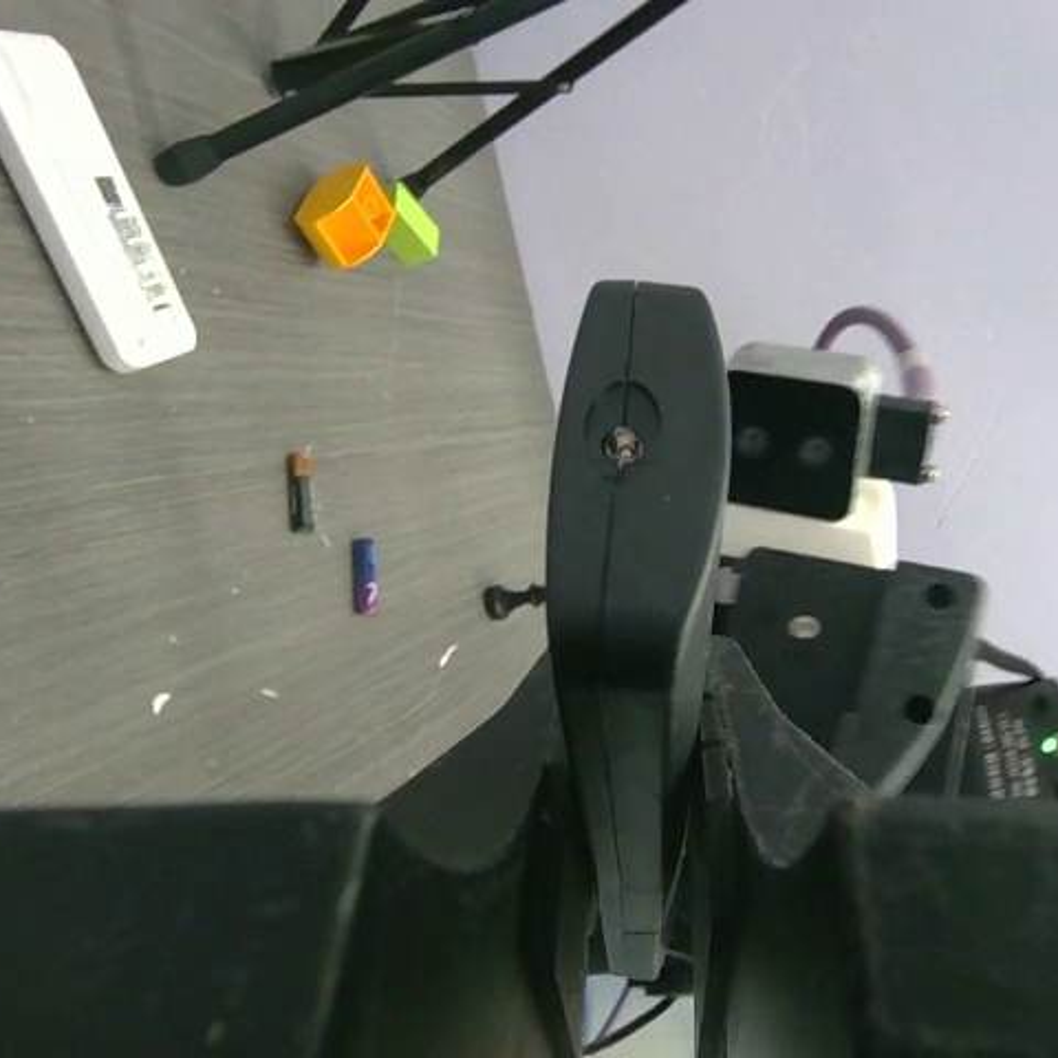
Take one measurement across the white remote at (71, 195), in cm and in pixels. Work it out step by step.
Real size ≈ 4.3 cm
Edges: (30, 216), (123, 170)
Apparent size = √((123 − 30)² + (216 − 170)²) = 104 px
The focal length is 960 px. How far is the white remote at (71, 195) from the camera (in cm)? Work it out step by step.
Depth = focal length × real size / apparent size = 960 × 4.3 / 104 = 39.7 cm
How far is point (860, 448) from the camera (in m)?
0.254
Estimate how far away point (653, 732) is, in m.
0.085
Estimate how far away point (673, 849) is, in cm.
10.6
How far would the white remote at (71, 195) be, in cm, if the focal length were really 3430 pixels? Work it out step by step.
Depth = focal length × real size / apparent size = 3430 × 4.3 / 104 = 141.8 cm
